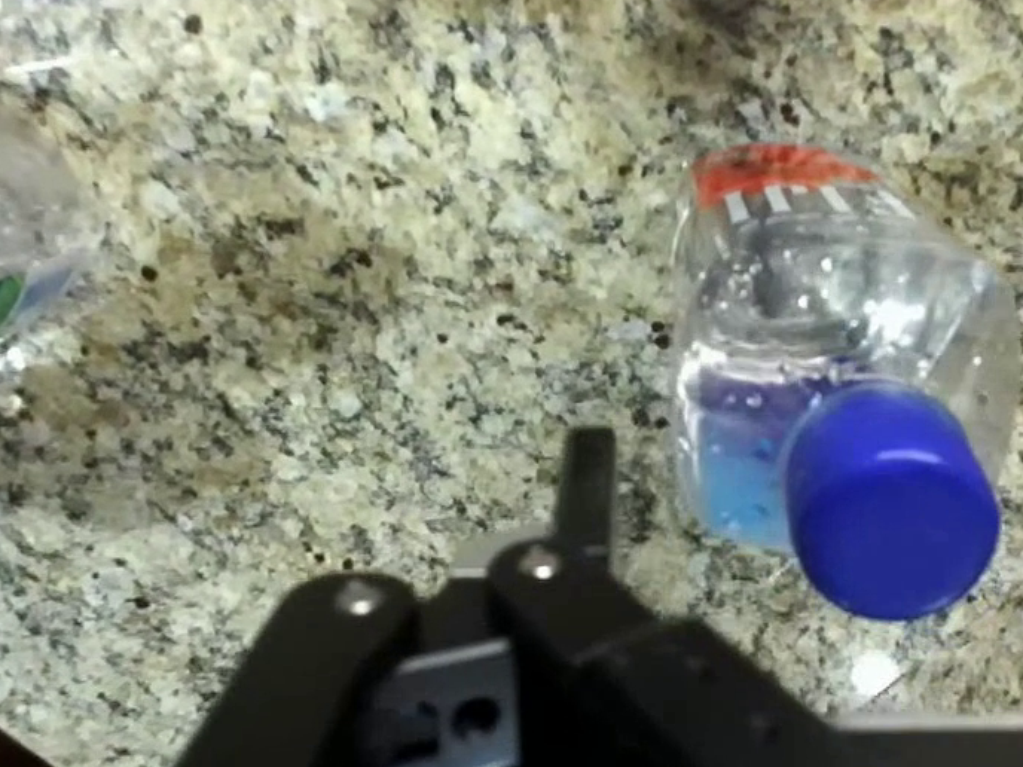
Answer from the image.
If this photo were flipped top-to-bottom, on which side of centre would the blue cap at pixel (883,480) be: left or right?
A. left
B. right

B

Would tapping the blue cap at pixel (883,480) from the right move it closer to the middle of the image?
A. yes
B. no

A

